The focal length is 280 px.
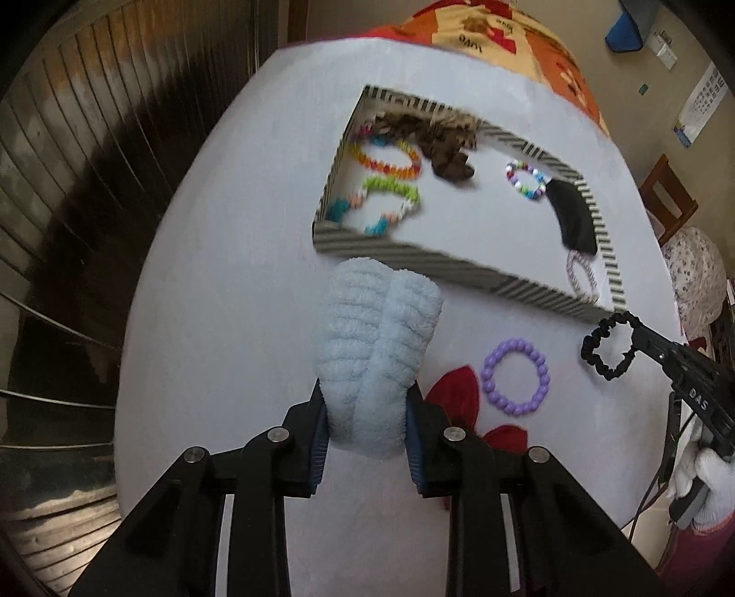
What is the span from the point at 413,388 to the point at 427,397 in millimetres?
78

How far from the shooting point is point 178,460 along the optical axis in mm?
59

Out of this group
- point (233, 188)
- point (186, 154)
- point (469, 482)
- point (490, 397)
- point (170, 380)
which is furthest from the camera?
point (186, 154)

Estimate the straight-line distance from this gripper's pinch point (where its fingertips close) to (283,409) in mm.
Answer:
71

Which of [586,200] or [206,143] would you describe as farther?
[586,200]

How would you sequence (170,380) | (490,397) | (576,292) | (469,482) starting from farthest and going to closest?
(576,292) → (490,397) → (170,380) → (469,482)

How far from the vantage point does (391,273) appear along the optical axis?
111 millimetres

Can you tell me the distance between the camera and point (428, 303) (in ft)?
0.36

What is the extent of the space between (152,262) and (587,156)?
0.68 m

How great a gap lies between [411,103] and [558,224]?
0.23 m

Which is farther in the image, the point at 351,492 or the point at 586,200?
the point at 586,200

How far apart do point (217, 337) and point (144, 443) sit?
0.10 m

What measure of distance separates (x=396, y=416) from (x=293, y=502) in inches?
4.50

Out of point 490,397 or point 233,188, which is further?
point 233,188

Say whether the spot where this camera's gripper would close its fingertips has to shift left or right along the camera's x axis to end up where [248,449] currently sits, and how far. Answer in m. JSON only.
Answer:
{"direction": "left", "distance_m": 0.033}

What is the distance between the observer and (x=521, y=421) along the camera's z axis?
19.2cm

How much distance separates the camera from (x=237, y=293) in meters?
0.18

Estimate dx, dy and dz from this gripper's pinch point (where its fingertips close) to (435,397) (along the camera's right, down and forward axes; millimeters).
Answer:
(44, 23, 42)

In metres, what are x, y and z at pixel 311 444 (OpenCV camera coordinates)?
(-0.017, 0.040, 0.076)

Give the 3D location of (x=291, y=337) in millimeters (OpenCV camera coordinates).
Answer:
(-51, 19, 183)

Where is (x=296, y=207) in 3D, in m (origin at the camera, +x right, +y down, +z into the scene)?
(-0.058, -0.083, 0.216)

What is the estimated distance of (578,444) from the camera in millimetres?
194

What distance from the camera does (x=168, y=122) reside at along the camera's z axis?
25.3cm

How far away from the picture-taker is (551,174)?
310 millimetres

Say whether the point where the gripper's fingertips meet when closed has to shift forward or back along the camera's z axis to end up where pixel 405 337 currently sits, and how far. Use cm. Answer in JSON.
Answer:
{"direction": "back", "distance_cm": 2.9}

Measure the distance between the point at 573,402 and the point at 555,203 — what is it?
239 mm

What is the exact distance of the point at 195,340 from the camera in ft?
0.55
